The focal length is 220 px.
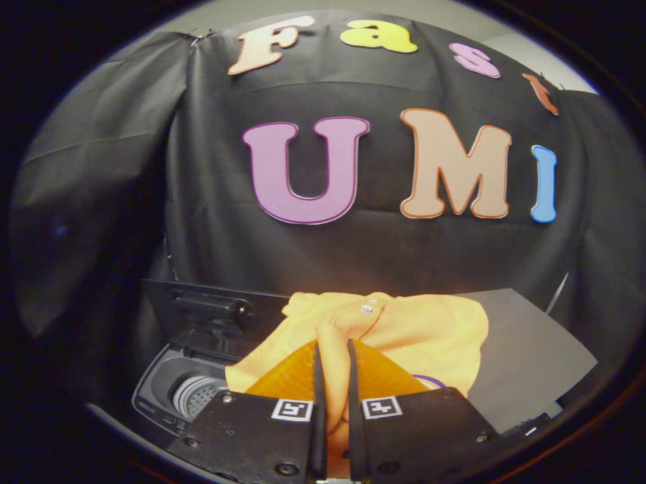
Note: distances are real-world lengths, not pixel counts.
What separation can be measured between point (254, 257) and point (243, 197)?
19.5 cm

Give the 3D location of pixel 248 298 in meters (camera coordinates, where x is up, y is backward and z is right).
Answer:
(-0.111, -0.364, -0.132)

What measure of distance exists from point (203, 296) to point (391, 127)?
567mm

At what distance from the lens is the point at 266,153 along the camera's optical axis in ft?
1.674

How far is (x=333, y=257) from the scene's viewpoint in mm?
576

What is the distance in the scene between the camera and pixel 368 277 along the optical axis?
1.880ft

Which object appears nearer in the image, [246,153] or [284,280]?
[246,153]

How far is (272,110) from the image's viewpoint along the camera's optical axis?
461mm

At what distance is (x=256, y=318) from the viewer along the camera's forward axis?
0.375 meters

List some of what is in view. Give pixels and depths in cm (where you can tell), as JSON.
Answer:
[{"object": "orange garment", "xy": [401, 330]}, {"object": "flat grey panel", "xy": [524, 351]}, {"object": "washing machine", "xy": [171, 392]}, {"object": "pale ribbed drum", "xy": [198, 395], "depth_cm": 31.8}, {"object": "small pale button", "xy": [366, 309]}, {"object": "thin pale cord", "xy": [557, 293]}]

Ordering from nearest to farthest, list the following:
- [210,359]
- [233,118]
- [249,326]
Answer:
[249,326], [210,359], [233,118]

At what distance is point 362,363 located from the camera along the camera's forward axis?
9.9cm

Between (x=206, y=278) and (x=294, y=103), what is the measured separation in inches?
23.76

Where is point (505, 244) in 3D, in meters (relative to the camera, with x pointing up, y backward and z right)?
(0.000, -0.481, 0.517)

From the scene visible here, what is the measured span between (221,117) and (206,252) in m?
0.447

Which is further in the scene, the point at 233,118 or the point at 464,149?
the point at 233,118

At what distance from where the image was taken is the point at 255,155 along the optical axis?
0.518m

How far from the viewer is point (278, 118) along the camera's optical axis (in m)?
0.468
